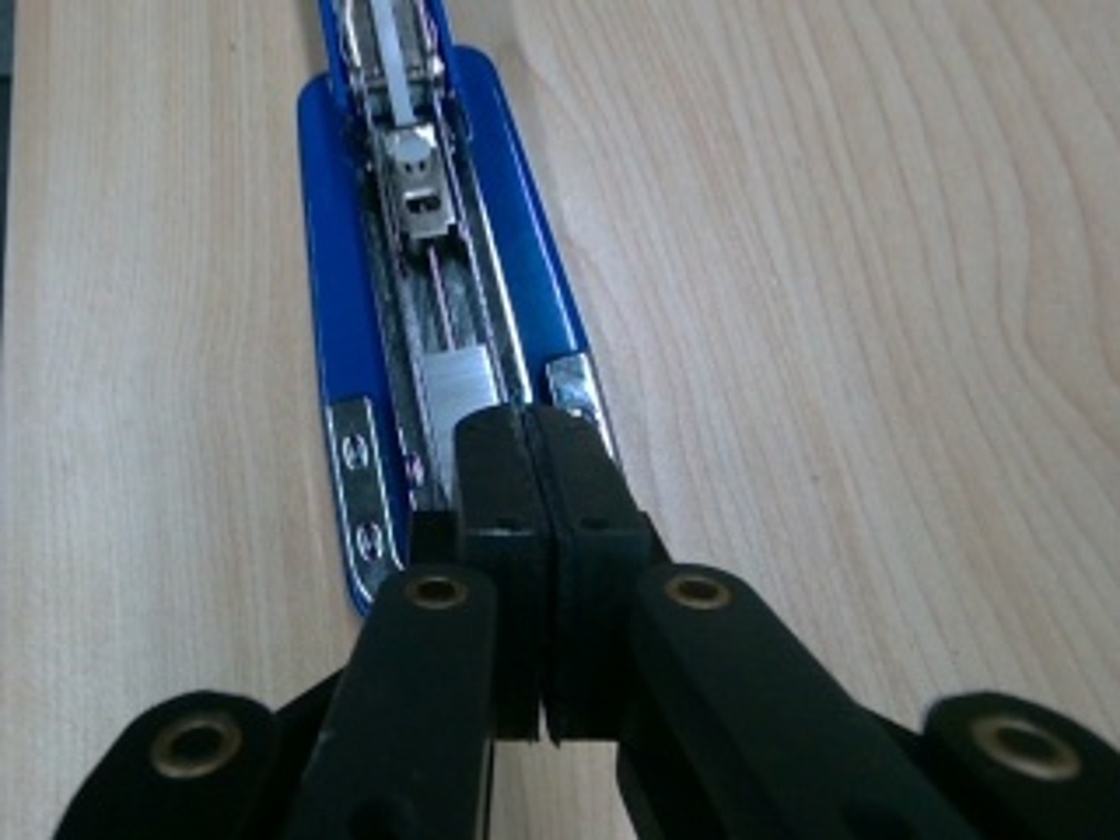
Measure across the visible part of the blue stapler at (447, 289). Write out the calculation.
Physical span ≈ 5.3 cm
Endpoints: (316, 310), (562, 272)
Apparent span = √((562 - 316)² + (310 - 272)²) = 249 px
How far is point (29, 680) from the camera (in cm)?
15.3
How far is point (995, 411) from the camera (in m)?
0.158
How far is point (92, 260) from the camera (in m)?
0.181
